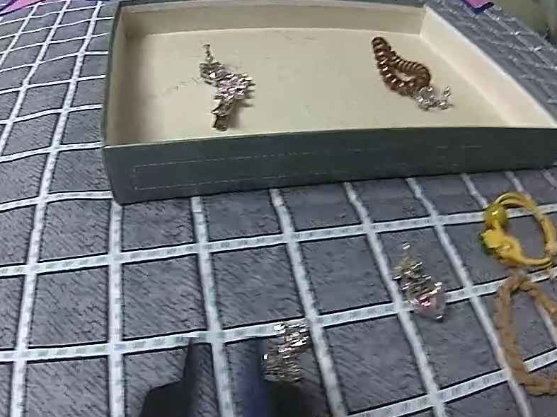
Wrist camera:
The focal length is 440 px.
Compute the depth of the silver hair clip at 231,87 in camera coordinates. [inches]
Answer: 10.6 in.
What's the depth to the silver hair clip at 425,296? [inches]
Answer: 6.8 in.
